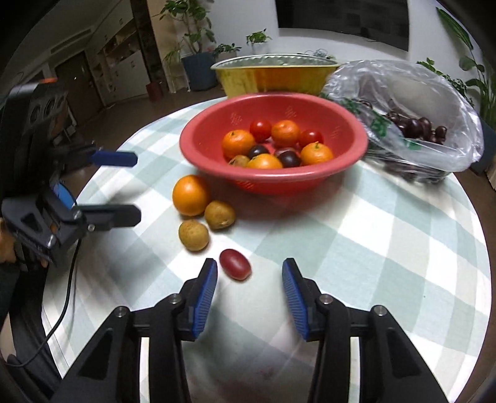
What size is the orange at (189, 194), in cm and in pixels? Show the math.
Actual size ≈ 3.8 cm
Edge pixels: (186, 175), (194, 215)
Apparent size = √((194 − 186)² + (215 − 175)²) = 41 px
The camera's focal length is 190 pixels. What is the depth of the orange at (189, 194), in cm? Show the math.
Distance = focal length × actual size ÷ apparent size = 190 × 3.8 ÷ 41 = 17.6 cm
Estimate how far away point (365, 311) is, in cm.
7.0
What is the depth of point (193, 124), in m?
0.197
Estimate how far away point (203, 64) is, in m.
1.709
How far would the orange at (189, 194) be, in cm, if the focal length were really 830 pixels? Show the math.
Distance = focal length × actual size ÷ apparent size = 830 × 3.8 ÷ 41 = 76.9 cm
